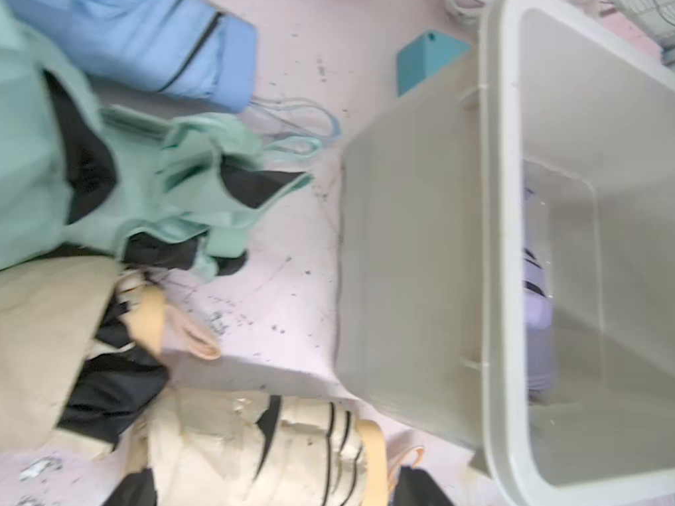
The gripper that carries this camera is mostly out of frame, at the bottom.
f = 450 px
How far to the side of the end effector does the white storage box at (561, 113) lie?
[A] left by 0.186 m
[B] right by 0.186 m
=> [B]
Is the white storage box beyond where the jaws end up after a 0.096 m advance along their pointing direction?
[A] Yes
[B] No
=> [A]
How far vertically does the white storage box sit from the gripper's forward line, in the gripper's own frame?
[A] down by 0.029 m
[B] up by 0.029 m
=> [B]
